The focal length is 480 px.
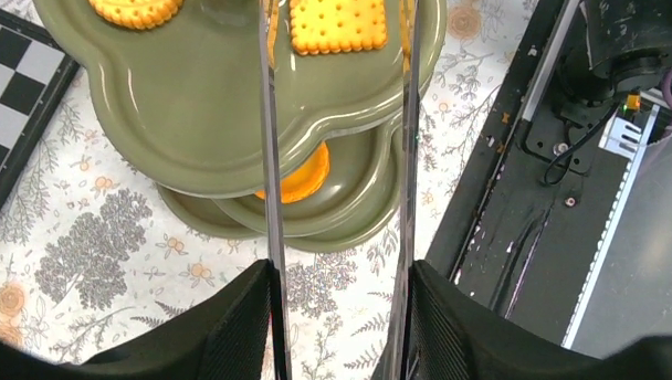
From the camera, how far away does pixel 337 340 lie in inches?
17.90

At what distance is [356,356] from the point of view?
0.45 meters

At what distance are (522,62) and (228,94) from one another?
0.37m

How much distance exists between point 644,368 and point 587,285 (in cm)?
48.2

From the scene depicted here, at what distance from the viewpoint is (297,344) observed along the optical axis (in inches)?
17.90

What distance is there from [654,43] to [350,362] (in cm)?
37.0

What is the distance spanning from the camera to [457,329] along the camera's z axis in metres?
0.09

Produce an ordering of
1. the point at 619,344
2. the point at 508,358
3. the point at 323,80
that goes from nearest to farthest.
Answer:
the point at 508,358
the point at 323,80
the point at 619,344

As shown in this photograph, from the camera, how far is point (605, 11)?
0.37 metres

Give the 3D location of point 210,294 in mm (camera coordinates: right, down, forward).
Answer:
(-122, 102, 463)

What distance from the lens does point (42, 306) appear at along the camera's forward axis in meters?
0.46

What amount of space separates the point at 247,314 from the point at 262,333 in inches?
0.81

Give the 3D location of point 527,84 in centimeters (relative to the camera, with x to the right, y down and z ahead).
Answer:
(20.3, -11.1, 49.8)

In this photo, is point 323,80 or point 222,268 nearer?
point 323,80

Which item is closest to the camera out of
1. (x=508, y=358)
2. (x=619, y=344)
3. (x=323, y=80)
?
(x=508, y=358)

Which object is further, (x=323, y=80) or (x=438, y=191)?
(x=438, y=191)

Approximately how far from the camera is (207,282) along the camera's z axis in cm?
46.5

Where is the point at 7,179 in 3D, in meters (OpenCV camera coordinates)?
(-0.316, -0.010, 0.463)

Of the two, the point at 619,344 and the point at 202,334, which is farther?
the point at 619,344

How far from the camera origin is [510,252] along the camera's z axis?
46.5 centimetres

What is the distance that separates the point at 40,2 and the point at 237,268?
292mm

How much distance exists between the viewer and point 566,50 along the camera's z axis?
48.8cm

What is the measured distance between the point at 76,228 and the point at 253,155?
33.1 centimetres
